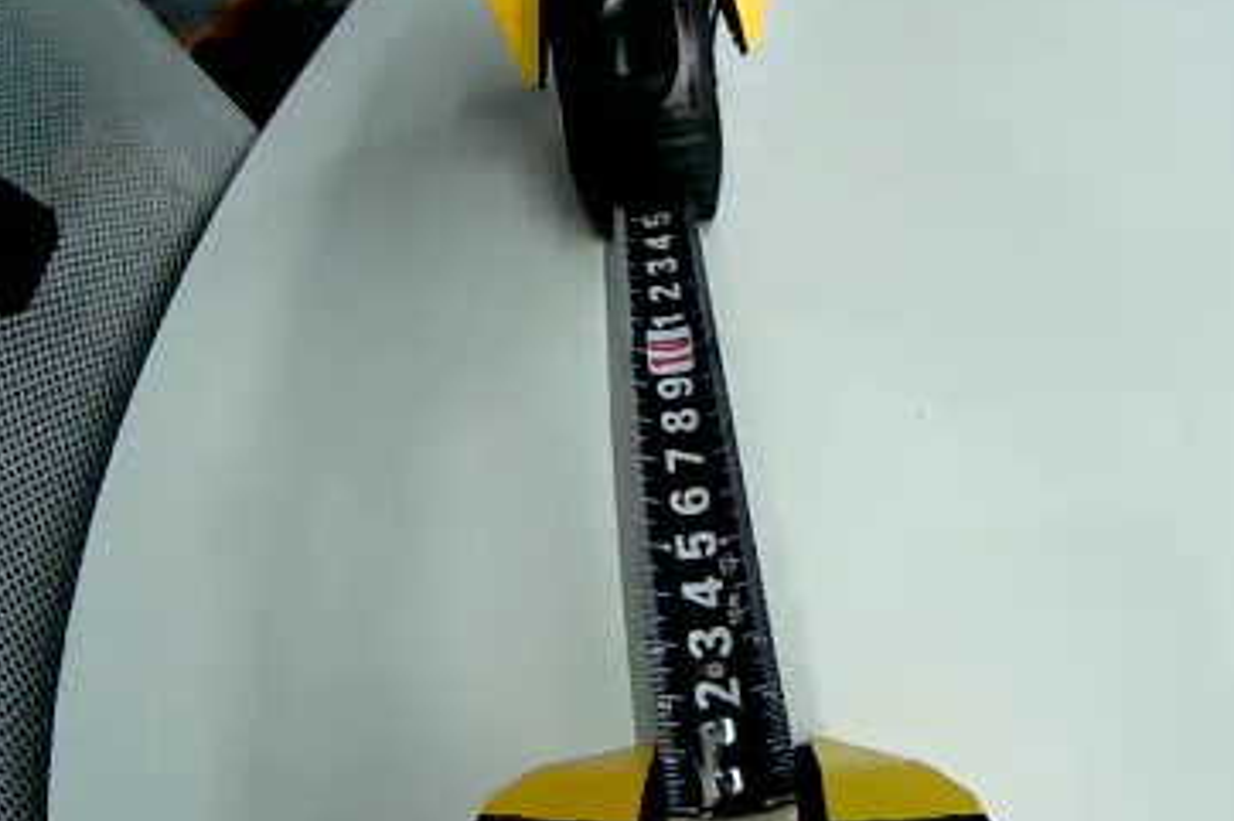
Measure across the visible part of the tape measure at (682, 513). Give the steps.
Physical span ≈ 2.3 cm
Endpoints: (630, 522), (744, 503)
Span in the image = √((744 - 630)² + (522 - 503)²) = 116 px
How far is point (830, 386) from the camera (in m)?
0.176
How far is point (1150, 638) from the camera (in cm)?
13.3
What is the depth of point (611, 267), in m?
0.196
